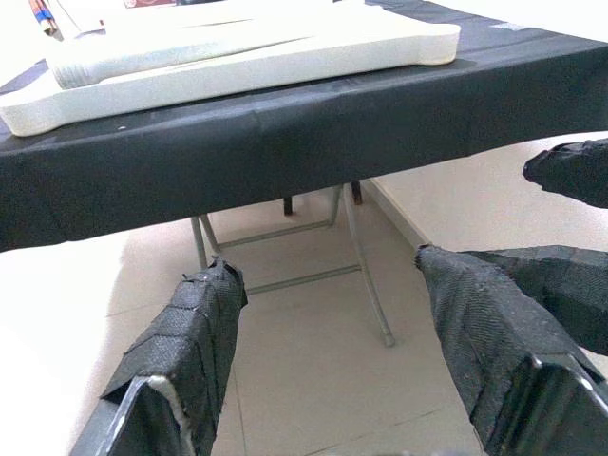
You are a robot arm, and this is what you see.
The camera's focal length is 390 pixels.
**Question:** distance from the surface at (x=462, y=79) to the surface at (x=482, y=265) in m? Format: JSON
**Answer:** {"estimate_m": 0.271}

**Question:** Compute the norm of the vector from the surface at (x=217, y=373) to the surface at (x=170, y=366). [m] Format: JSON
**Answer:** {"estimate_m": 0.018}

**Question:** What distance is there between the surface at (x=467, y=368) and the surface at (x=376, y=298) in m? Format: JSON
**Answer:** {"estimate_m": 1.004}

**Question:** Compare the surface at (x=467, y=368) with the surface at (x=363, y=339): which one is closer to the camera? Format: JSON
**Answer:** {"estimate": "surface at (x=467, y=368)"}

**Question:** So how far away from us is the surface at (x=482, y=265) in this picture in m? Format: JSON
**Answer:** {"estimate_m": 0.083}

**Question:** Which is nearer to us in this shot, the surface at (x=170, y=366) or the surface at (x=462, y=79)? Format: JSON
**Answer:** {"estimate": "surface at (x=170, y=366)"}

**Question:** Tell me the distance between the camera and the surface at (x=376, y=298). [m] Format: JSON
**Answer:** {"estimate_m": 1.054}

